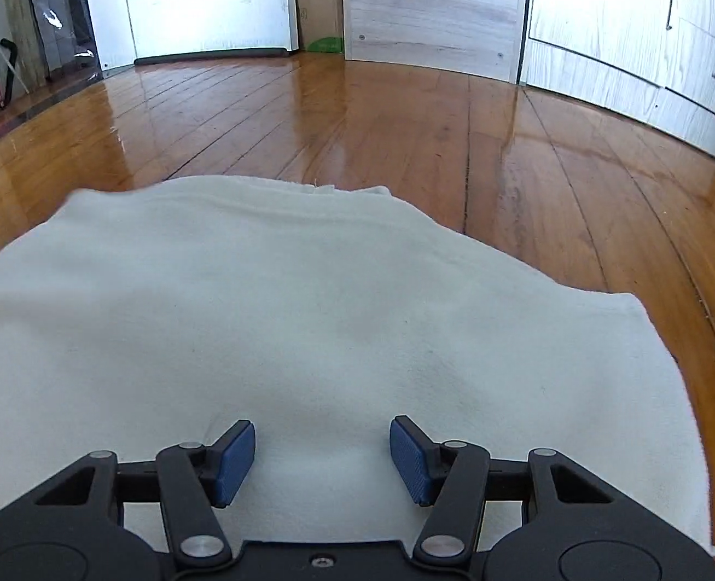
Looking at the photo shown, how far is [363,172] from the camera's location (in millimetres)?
445

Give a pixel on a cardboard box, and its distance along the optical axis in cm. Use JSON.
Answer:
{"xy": [320, 12], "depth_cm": 94.6}

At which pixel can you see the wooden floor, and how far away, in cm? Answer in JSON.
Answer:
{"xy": [383, 121], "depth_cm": 57.6}

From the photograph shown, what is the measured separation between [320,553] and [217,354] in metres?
0.118

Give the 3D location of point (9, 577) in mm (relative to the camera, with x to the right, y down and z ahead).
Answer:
(-49, 39, 30)

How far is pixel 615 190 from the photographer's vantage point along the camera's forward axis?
47.4 cm

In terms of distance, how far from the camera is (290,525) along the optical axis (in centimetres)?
11.0

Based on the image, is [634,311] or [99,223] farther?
[99,223]

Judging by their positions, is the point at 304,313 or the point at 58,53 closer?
the point at 304,313

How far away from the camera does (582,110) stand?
775 millimetres

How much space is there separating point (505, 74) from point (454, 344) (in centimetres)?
96.6

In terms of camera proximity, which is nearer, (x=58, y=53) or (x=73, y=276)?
(x=73, y=276)

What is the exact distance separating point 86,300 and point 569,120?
2.759 feet

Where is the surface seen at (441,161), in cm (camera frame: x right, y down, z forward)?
(10.3, -15.9, 47.7)

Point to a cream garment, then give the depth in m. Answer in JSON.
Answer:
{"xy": [301, 296], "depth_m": 0.180}

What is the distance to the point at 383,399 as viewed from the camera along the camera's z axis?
142 mm

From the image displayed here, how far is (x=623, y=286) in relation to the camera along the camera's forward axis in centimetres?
32.3

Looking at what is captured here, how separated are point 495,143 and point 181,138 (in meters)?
0.457

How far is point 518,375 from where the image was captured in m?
0.154

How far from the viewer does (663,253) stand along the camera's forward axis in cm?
37.3
